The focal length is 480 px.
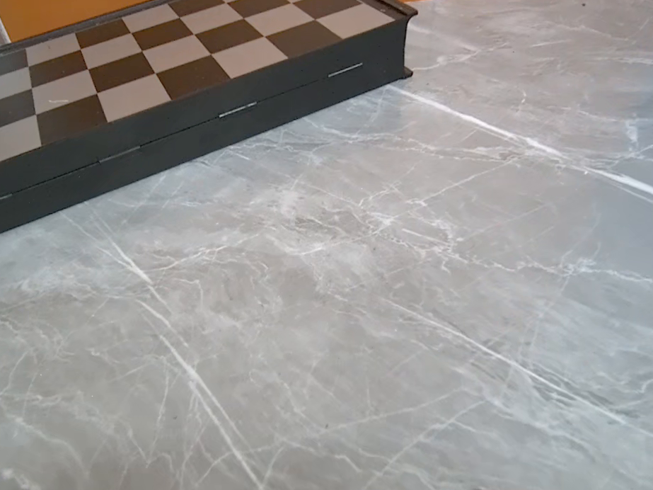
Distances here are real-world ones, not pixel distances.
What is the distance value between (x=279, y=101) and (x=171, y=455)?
19.9 centimetres

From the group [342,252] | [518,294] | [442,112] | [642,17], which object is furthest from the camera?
[642,17]

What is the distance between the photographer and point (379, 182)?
25.5 cm

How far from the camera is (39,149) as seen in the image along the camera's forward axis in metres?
0.232

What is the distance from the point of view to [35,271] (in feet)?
0.734

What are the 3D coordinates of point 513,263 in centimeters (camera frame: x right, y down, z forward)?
(7.8, 0.8, 21.2)

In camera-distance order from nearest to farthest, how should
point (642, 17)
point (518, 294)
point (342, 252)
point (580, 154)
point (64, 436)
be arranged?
point (64, 436) → point (518, 294) → point (342, 252) → point (580, 154) → point (642, 17)

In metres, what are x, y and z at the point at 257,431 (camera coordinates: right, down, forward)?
(-0.025, 0.062, 0.163)

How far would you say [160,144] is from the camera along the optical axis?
0.263 m

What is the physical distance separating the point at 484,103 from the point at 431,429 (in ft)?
0.667

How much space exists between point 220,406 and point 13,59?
283 millimetres

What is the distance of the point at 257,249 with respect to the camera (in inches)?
8.89

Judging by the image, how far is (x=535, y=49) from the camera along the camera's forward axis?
1.124 ft

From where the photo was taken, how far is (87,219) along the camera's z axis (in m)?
0.249

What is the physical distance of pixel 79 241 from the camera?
0.779ft

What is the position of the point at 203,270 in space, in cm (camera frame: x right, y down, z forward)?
(-5.9, 1.2, 21.8)

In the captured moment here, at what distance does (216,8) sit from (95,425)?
28.0 centimetres

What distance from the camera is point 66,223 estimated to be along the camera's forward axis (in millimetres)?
247

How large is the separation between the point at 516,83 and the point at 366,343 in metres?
0.206

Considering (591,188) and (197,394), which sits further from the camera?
(591,188)

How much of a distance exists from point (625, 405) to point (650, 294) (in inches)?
2.03

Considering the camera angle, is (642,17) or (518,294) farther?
(642,17)
